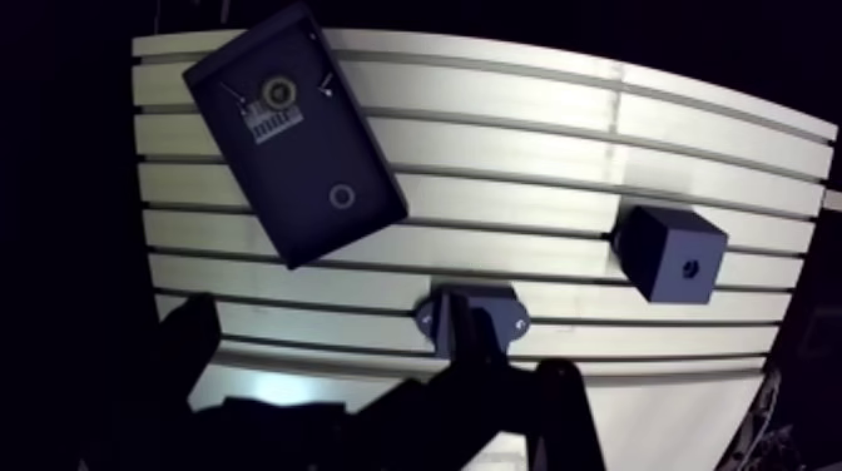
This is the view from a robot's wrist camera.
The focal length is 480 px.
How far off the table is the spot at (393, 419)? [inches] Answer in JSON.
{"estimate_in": 14.1}
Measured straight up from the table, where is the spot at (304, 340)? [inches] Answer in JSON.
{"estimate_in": 0.0}
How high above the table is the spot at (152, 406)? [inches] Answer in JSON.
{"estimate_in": 14.2}
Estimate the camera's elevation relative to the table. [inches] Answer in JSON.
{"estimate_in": 16.9}
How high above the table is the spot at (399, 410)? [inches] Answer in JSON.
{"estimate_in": 14.0}
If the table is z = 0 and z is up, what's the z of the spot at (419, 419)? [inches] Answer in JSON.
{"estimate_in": 14.0}
